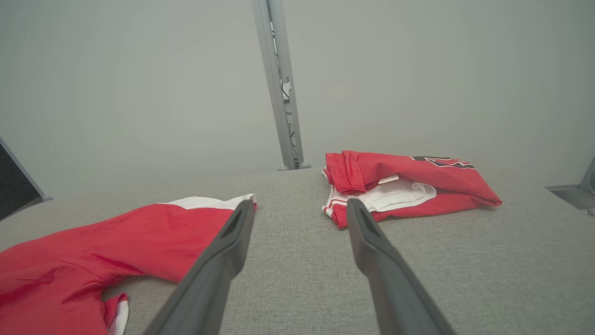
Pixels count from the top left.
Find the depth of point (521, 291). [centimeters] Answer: 18.3cm from the camera.
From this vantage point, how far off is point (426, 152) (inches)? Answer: Estimated at 28.2in.
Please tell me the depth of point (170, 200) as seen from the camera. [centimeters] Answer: 39.5cm or so.
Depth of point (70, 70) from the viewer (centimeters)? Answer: It's about 62.2cm away.
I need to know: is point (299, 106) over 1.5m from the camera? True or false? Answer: false
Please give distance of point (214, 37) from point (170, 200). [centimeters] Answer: Around 44.2cm, point to point.
